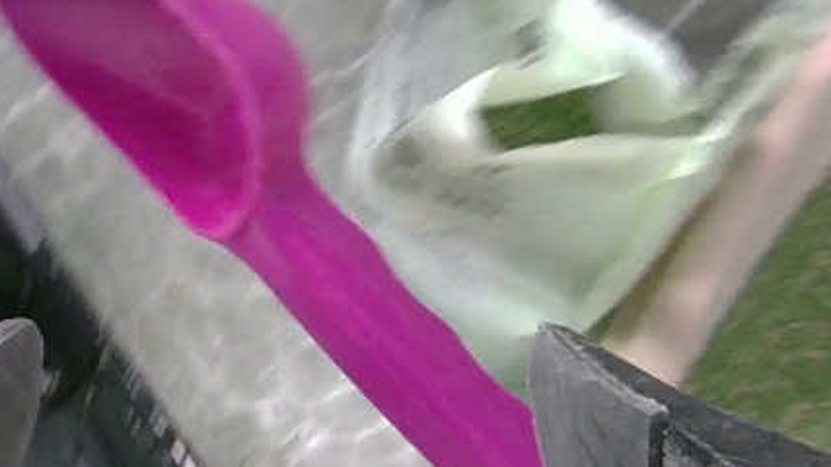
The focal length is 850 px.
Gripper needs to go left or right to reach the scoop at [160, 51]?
Left, that's it.
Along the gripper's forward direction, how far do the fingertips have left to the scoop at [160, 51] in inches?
Close to 4.0 inches.
